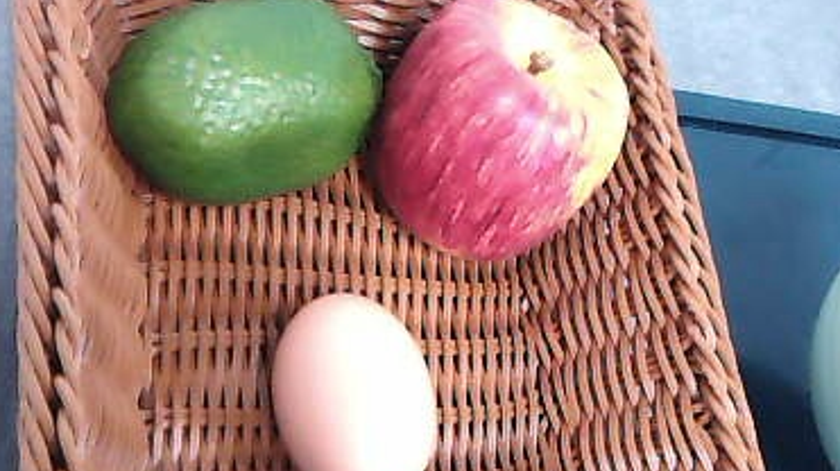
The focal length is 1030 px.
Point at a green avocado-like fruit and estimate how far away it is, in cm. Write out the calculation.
Position in the image: (243, 96)
Edge pixels: (111, 128), (375, 66)
Span in the image = √((375 - 111)² + (128 - 66)²) = 271 px
Real span ≈ 7.7 cm
Distance from the camera = focal length · real span / span in the image = 1030 · 7.7 / 271 = 29.3 cm
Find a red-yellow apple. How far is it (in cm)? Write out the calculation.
Position in the image: (501, 121)
Edge pixels: (422, 239), (567, 21)
Span in the image = √((567 - 422)² + (239 - 21)²) = 262 px
Real span ≈ 7.7 cm
Distance from the camera = focal length · real span / span in the image = 1030 · 7.7 / 262 = 30.3 cm
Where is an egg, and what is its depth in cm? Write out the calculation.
Position in the image: (354, 399)
Edge pixels: (274, 412), (436, 391)
Span in the image = √((436 - 274)² + (412 - 391)²) = 163 px
Real span ≈ 4.4 cm
Distance from the camera = focal length · real span / span in the image = 1030 · 4.4 / 163 = 27.8 cm
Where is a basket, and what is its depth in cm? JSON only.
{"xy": [78, 297], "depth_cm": 23.3}
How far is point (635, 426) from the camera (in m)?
0.311
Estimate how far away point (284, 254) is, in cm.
32.1
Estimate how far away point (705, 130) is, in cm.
42.0
